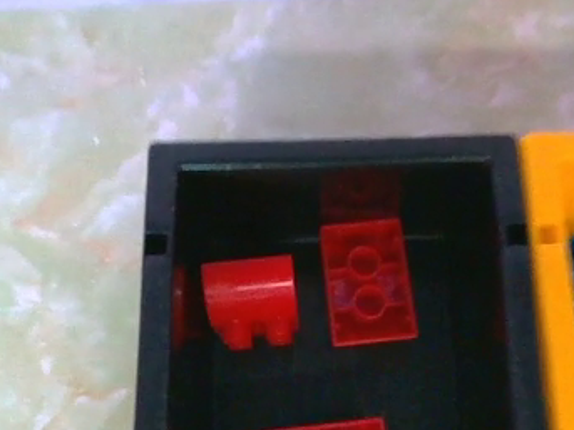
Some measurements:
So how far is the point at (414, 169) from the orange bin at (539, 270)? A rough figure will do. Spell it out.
Fifty-one millimetres.
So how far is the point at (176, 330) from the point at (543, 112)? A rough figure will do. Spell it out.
One hundred ninety-nine millimetres.
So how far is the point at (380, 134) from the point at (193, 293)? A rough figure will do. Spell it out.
One hundred twenty-two millimetres.
